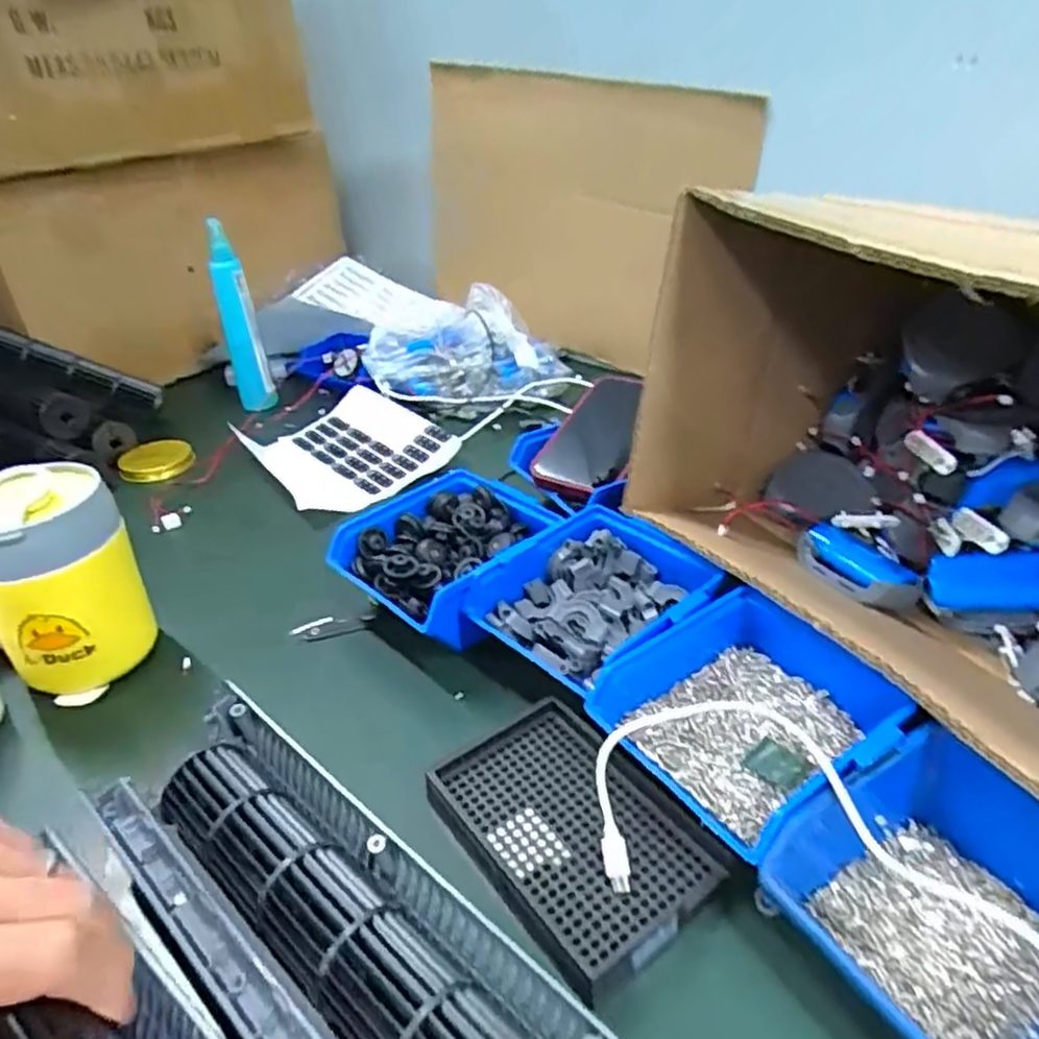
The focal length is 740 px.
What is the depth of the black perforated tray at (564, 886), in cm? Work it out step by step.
Endpoints: (485, 739), (657, 956)
Real size ≈ 14.0 cm
Size in the image = sqrt((657 - 485)^2 + (956 - 739)^2) = 277 px
Depth = focal length * real size / size in the image = 740 * 14.0 / 277 = 37.4 cm
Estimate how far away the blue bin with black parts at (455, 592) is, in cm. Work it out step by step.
Endpoints: (330, 538), (481, 638)
Real size ≈ 13.0 cm
Size in the image = sqrt((481 - 330)^2 + (638 - 538)^2) = 181 px
Depth = focal length * real size / size in the image = 740 * 13.0 / 181 = 53.1 cm
